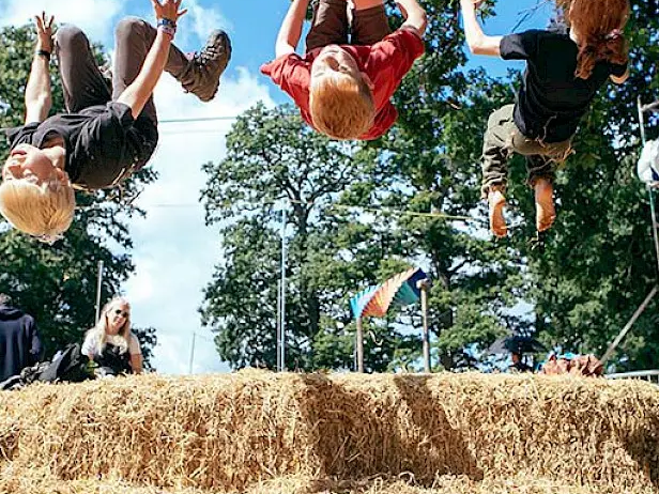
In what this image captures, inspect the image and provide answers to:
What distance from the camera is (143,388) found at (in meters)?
4.26

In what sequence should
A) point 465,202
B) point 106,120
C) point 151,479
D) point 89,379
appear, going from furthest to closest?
1. point 465,202
2. point 89,379
3. point 151,479
4. point 106,120

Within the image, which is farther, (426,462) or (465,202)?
(465,202)

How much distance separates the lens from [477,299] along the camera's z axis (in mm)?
24038

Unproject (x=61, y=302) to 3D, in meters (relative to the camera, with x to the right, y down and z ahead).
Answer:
(-8.09, 1.66, 23.15)

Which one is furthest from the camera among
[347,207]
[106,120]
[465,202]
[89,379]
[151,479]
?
[347,207]

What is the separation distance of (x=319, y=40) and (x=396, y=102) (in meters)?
5.96

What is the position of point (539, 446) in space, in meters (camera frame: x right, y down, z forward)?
(1.34, 1.27, 4.76)

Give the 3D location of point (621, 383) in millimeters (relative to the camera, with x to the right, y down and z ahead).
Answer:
(1988, 930, 5073)

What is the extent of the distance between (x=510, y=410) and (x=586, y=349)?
16.2 metres

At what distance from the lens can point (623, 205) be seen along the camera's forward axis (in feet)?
33.6

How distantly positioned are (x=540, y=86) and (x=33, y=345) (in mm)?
4155

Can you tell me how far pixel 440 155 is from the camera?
10.2 meters

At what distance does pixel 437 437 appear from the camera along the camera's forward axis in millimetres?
4599

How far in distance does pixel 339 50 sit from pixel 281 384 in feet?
6.38

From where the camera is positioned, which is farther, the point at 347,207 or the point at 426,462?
the point at 347,207

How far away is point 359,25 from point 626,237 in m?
7.58

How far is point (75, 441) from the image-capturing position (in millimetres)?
4091

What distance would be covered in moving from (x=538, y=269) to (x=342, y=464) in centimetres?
759

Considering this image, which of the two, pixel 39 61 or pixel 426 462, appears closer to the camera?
pixel 39 61

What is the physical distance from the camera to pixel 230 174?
29346 mm

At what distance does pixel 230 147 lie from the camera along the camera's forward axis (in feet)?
96.2

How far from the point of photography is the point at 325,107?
334 centimetres
